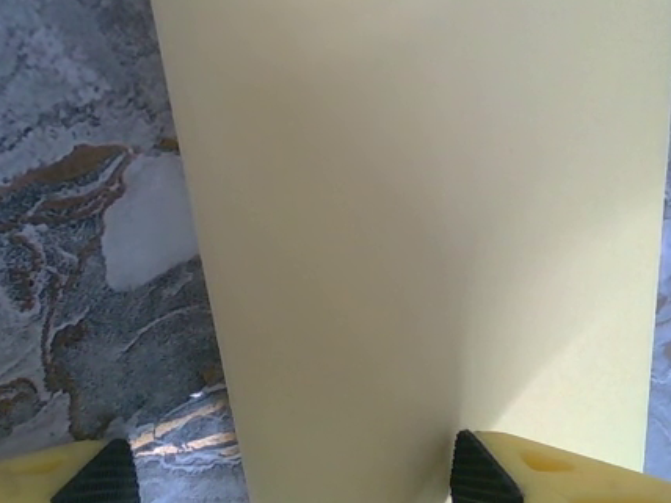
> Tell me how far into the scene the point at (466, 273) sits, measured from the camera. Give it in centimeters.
The point at (466, 273) sits about 10.3cm away.
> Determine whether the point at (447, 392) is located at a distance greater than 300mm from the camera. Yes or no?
No
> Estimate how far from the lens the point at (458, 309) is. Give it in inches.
It's about 4.1in away.
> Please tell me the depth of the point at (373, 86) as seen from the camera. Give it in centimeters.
Its depth is about 8.6cm.
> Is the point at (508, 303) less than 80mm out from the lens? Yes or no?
No
